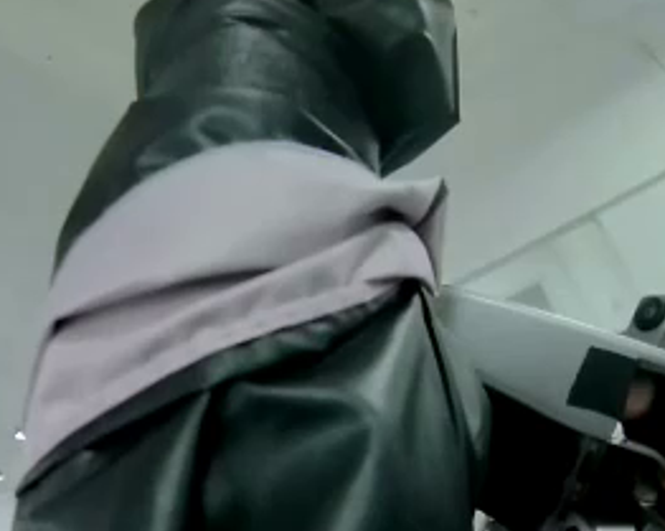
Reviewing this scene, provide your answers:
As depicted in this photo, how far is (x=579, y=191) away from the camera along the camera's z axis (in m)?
2.504

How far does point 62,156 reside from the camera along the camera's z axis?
2156 millimetres

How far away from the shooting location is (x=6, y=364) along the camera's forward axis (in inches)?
133.10

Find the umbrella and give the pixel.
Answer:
(252, 463)

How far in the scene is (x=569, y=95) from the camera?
102.48 inches

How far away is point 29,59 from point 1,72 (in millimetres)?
175

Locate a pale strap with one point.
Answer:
(229,260)

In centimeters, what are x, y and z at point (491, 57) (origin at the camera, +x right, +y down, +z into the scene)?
(121.5, -158.0, 282.3)

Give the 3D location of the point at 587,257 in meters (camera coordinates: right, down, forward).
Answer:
(2.640, -0.166, 3.814)

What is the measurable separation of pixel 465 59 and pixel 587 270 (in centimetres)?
246.9

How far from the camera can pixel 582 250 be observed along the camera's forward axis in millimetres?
3840

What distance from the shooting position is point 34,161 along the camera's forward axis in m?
2.074

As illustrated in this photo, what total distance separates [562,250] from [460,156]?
1944 millimetres

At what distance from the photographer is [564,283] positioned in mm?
4004

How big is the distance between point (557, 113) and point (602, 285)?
2021 mm

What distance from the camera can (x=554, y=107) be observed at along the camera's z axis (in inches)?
104.05
